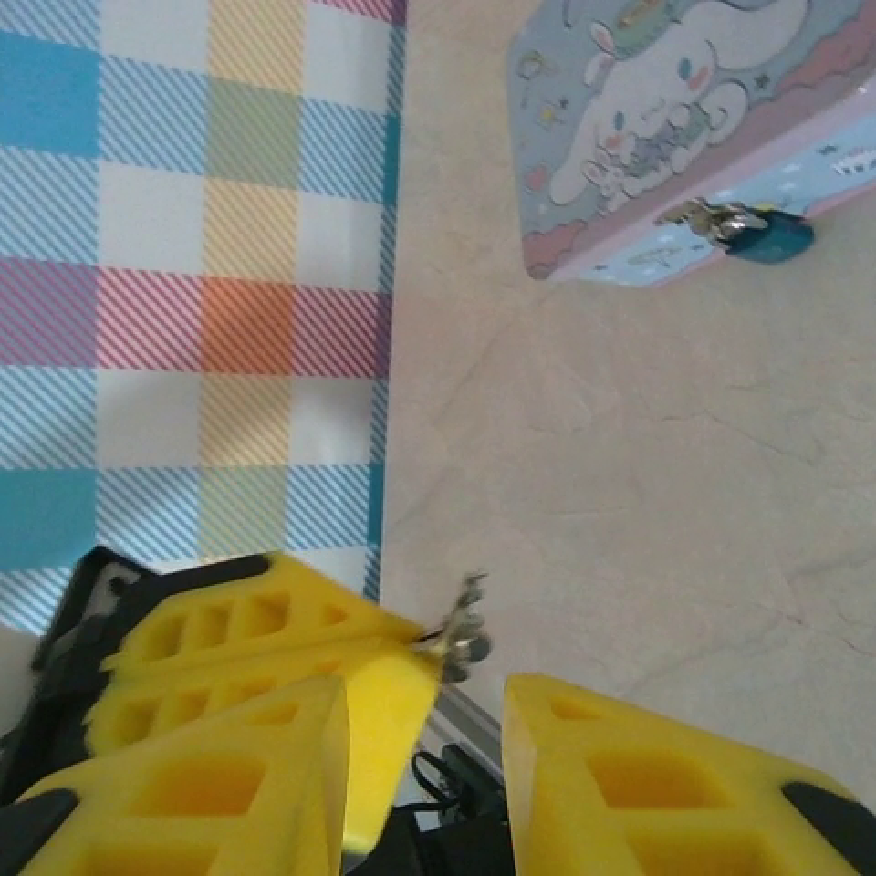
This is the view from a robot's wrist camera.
Projected onto the approach axis, the distance from the fingertips to the padlock comes to 22.8 cm.
Relative to my fingers, the padlock is on my right.
In image space, the end effector points at the padlock after moving up.
